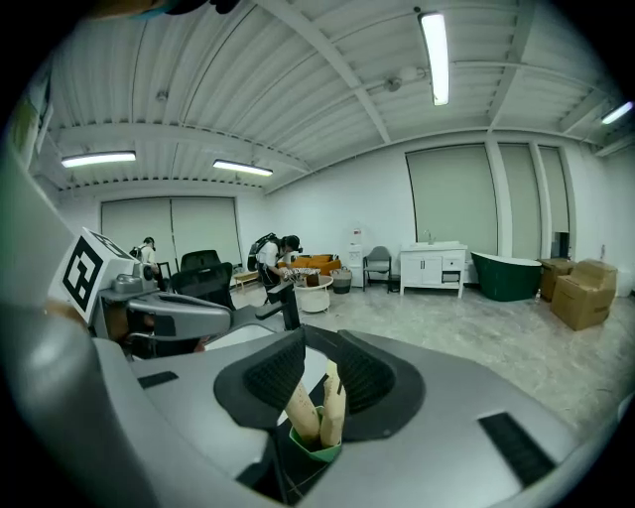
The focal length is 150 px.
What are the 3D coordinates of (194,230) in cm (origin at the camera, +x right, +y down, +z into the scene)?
(-345.8, -76.2, 348.1)

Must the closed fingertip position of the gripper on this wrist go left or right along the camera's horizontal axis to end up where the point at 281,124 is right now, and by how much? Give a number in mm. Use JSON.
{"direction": "left", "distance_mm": 625}

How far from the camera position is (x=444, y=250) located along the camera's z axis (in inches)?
76.82

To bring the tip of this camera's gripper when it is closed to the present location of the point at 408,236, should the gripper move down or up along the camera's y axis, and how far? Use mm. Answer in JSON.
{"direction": "up", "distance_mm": 484}

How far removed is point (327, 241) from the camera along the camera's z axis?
3.862m

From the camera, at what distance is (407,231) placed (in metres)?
2.775

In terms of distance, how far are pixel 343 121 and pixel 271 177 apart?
109.20 inches

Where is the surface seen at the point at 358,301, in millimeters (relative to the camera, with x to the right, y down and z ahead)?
(702, 763, 2552)

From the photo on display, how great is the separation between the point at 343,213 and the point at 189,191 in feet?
13.776

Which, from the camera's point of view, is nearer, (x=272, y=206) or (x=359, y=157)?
(x=359, y=157)

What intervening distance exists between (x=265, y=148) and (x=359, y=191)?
2.245 m

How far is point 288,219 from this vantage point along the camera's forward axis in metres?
4.549

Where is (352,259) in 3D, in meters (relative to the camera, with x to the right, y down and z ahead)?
(0.717, 0.034, 3.132)

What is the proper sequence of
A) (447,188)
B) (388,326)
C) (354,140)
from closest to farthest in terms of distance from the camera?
(388,326) < (447,188) < (354,140)

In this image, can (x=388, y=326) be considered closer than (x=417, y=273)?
Yes

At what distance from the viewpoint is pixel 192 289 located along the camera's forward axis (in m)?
1.003

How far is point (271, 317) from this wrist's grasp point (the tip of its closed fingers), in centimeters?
68.0

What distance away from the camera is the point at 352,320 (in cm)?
196.9

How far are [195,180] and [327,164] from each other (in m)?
3.617

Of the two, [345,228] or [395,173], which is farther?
[345,228]

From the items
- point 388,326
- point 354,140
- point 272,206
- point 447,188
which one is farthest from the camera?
point 272,206

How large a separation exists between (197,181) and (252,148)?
2246mm

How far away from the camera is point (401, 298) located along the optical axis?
238.1 cm

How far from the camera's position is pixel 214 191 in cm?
366.8

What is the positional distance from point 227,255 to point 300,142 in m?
3.676

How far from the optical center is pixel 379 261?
3.074 meters

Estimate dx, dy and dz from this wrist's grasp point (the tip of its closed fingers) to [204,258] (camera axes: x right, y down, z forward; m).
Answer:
(-0.934, -0.048, 0.966)
